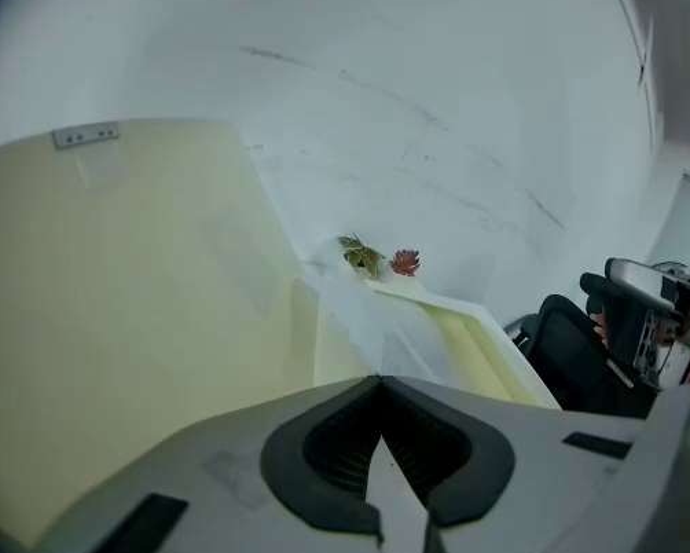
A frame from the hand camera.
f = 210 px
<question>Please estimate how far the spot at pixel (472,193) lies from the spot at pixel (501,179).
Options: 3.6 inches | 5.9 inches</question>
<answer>3.6 inches</answer>
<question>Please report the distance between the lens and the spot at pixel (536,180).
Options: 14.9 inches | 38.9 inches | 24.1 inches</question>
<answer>14.9 inches</answer>
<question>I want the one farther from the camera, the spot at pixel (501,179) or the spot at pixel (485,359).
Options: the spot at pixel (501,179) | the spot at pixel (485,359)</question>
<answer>the spot at pixel (501,179)</answer>
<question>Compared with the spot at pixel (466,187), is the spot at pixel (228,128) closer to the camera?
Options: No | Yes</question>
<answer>Yes</answer>
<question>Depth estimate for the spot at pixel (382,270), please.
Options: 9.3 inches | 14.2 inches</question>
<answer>14.2 inches</answer>
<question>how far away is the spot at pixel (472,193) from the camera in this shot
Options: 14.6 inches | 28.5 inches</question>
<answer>14.6 inches</answer>
